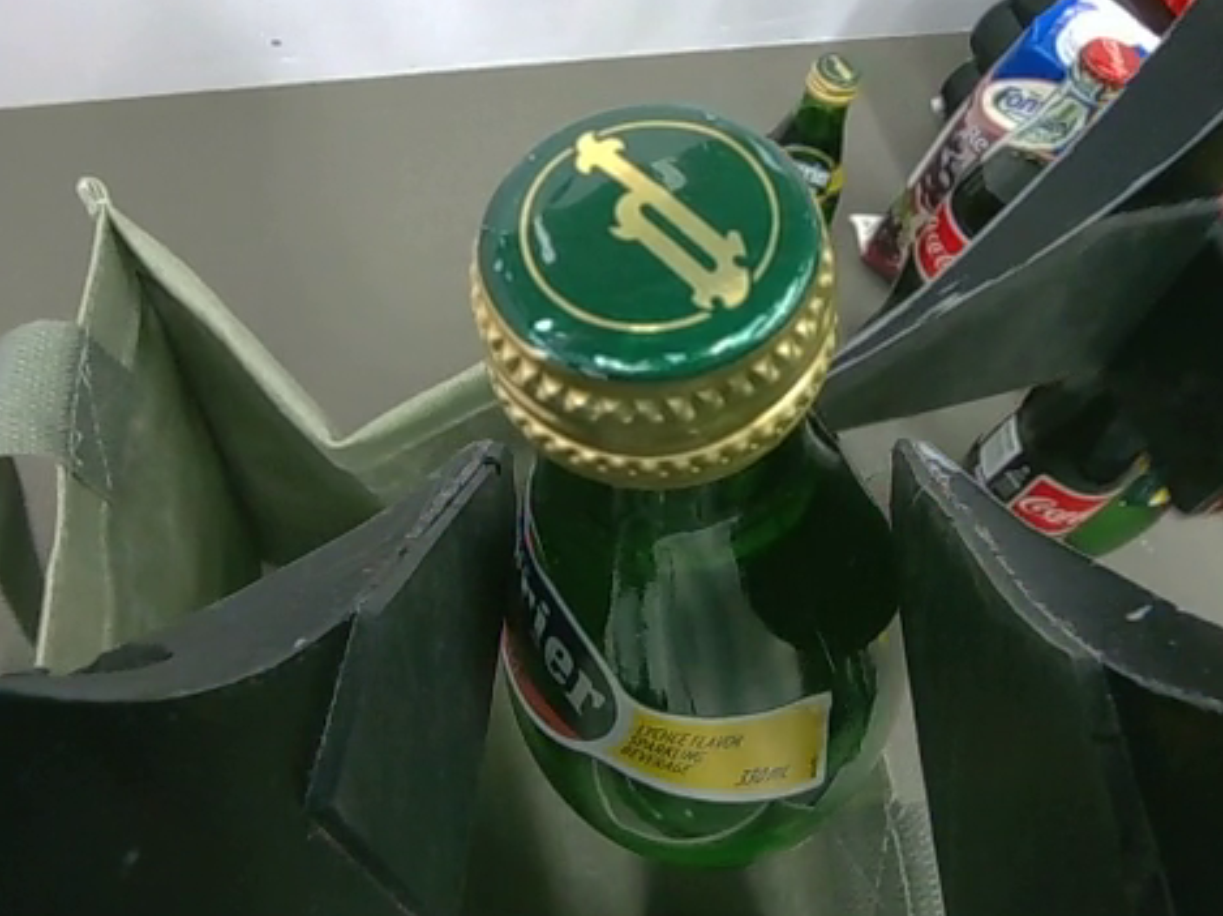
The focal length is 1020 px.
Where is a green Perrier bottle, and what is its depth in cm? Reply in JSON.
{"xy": [700, 648], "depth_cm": 13.0}
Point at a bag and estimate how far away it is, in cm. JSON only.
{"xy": [202, 471], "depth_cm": 34.7}
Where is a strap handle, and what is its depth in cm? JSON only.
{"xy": [50, 395], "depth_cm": 24.5}
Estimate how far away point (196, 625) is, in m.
0.081
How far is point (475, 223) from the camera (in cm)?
67.7
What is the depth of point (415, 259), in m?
0.651
